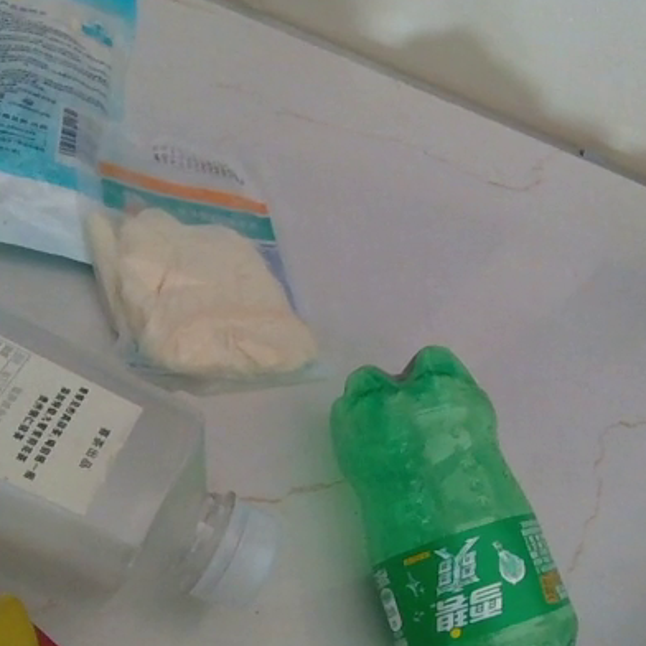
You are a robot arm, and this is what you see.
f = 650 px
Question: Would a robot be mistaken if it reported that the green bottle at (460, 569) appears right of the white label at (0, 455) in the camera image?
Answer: no

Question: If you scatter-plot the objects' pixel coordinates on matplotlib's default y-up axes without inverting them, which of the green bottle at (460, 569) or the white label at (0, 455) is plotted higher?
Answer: the green bottle

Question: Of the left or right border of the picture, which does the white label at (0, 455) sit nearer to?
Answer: left

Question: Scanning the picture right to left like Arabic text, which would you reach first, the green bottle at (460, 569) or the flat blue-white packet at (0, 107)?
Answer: the green bottle

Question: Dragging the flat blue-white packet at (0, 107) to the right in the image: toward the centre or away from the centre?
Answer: toward the centre

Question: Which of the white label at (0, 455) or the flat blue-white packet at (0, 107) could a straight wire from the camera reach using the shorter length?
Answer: the white label

